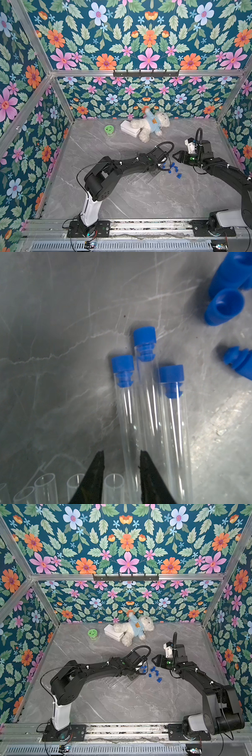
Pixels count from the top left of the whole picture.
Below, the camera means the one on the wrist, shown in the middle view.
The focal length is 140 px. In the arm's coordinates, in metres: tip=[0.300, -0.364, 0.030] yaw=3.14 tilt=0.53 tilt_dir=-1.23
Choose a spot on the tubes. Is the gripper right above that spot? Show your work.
Tubes: at (148, 409)
Spot straight below the gripper: (129, 448)
Offset right in the image ≈ 0.015 m
Offset up in the image ≈ 0.029 m
Image right, in the arm's axes = (cos(yaw), sin(yaw)) = (cos(3.14), sin(3.14)) = (-1.000, 0.002)
Image up, in the arm's axes = (-sin(yaw), cos(yaw)) = (-0.002, -1.000)
Move = offset right · image right + offset up · image up = 0.015 · (-1.000, 0.002) + 0.029 · (-0.002, -1.000) = (-0.015, -0.029) m
Target = tip + move = (0.300, -0.364) + (-0.015, -0.029) = (0.285, -0.393) m
Length of the move = √((-0.015)² + (-0.029)²) = 0.033 m
Lined up (within 0.02 m)? 0.033 ≥ 0.02, so no
